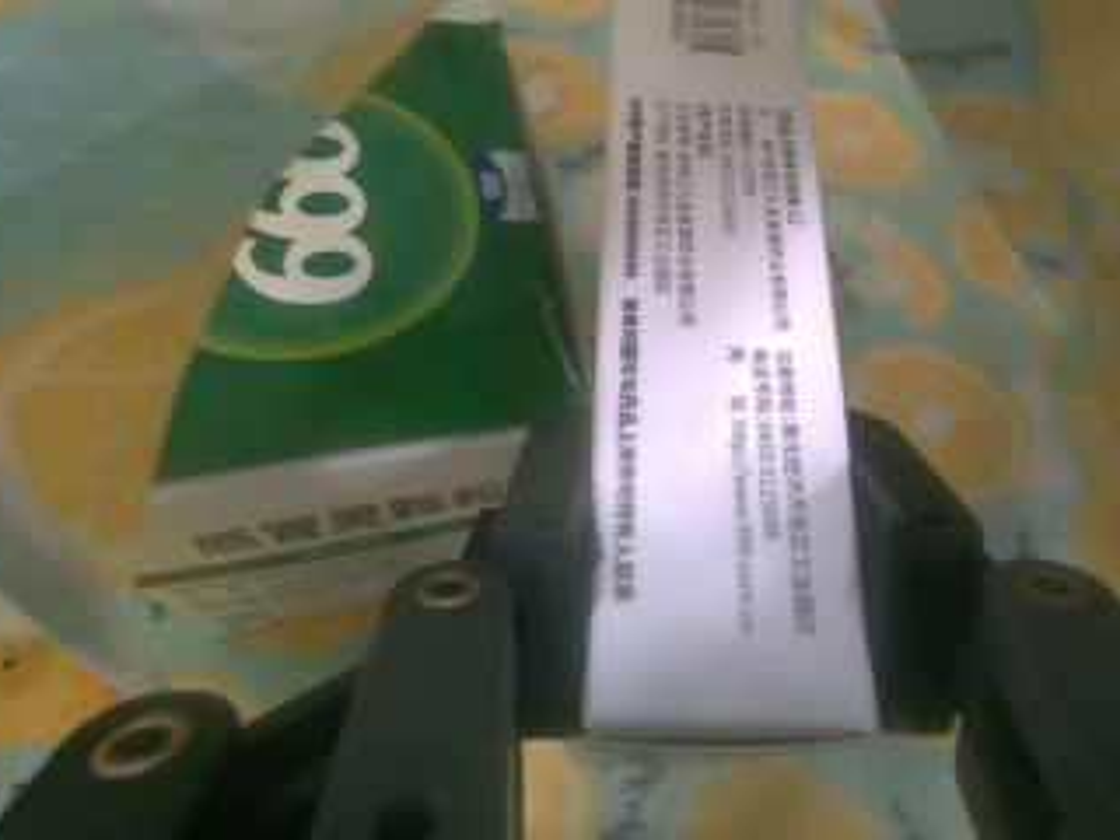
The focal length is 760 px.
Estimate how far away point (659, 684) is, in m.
0.07
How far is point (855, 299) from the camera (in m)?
0.23
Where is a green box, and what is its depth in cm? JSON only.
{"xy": [365, 330], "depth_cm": 11.2}
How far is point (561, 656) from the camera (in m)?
0.07
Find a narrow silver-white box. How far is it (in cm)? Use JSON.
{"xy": [715, 351], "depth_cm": 8.5}
